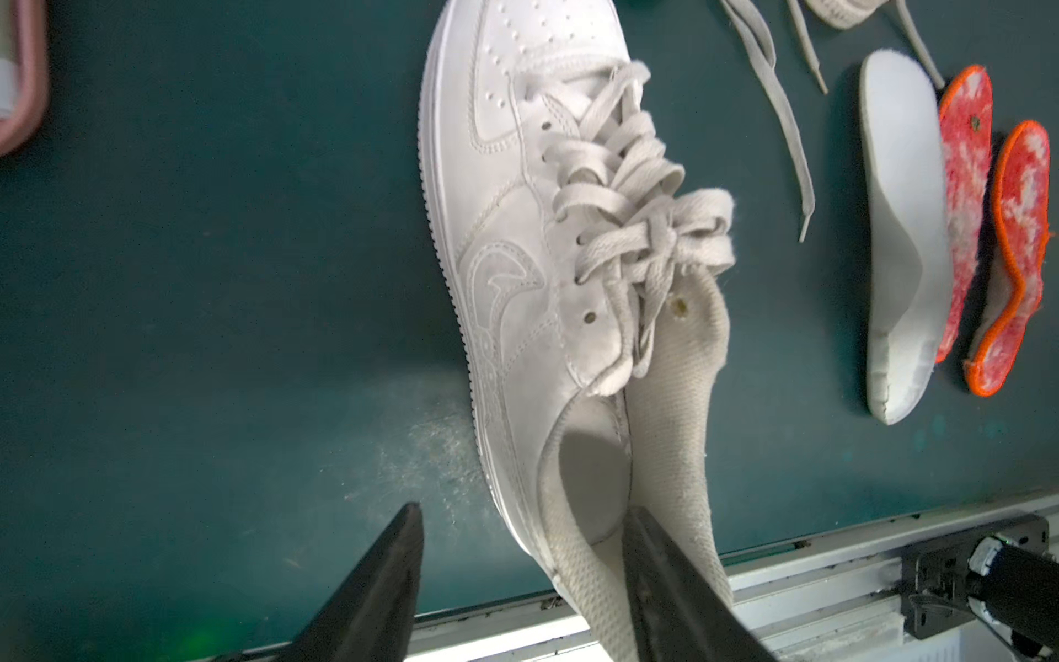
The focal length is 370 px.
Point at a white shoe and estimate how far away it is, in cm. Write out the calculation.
Position in the image: (516, 229)
Opposite edges: (465, 347), (720, 292)
Apparent size = √((720 − 465)² + (347 − 292)²) = 261 px
True size ≈ 9.6 cm
Depth = focal length × true size ÷ apparent size = 370 × 9.6 ÷ 261 = 13.6 cm
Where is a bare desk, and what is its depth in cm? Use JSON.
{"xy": [200, 287], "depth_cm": 16.4}
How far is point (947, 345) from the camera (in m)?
0.30
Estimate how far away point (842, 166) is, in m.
0.28
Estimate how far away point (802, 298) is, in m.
0.27
